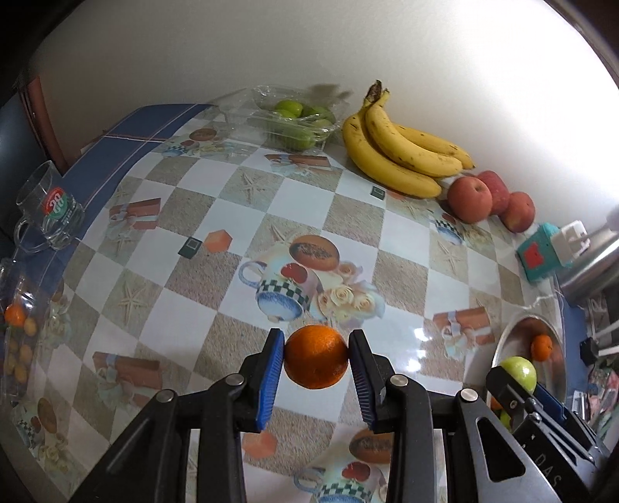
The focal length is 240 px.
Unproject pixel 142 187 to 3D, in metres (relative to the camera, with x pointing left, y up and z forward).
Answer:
(0.240, 0.119, 0.254)

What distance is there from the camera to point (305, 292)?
22.8cm

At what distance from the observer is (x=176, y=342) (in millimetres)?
186

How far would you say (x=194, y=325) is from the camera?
0.644ft

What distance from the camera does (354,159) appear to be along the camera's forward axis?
0.303 m

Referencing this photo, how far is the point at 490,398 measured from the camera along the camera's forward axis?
164 millimetres

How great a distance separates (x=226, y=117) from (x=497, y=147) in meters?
0.482

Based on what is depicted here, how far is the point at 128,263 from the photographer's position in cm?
21.1

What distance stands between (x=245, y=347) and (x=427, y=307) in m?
0.190

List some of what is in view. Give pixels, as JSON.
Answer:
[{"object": "glass mug", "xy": [50, 209]}]

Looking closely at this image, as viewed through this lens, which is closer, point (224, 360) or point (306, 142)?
point (224, 360)

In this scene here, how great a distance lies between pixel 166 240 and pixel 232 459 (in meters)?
0.251

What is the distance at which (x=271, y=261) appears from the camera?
237 millimetres

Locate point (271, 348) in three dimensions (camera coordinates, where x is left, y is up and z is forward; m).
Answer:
(0.018, -0.032, 0.096)

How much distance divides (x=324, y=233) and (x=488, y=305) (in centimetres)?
23.5

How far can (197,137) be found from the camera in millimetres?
321

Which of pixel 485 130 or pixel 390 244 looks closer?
pixel 390 244

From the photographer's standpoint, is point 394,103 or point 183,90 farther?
point 183,90
